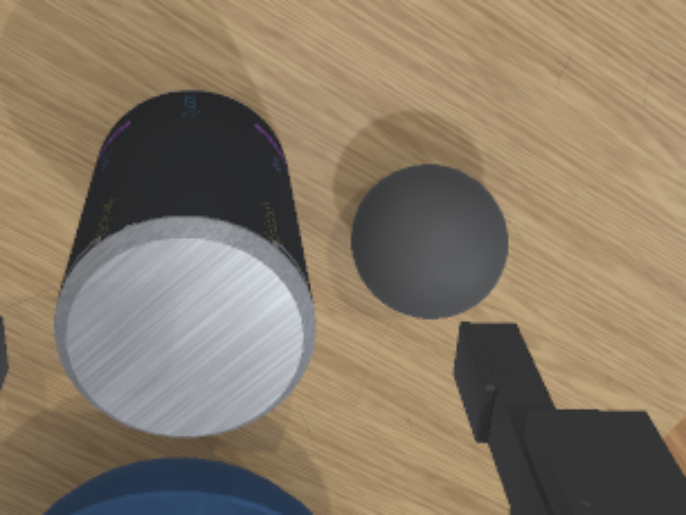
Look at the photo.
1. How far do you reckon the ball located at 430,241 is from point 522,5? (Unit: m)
The distance is about 0.095 m.
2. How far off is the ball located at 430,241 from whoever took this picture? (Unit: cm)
It's roughly 31.6 cm from the lens.
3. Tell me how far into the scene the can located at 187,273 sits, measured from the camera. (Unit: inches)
The can located at 187,273 sits about 9.6 in away.
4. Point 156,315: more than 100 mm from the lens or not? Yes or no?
yes
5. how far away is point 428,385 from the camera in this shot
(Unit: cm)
It's roughly 41.4 cm from the lens.
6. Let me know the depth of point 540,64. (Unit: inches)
Point 540,64 sits about 13.6 in away.
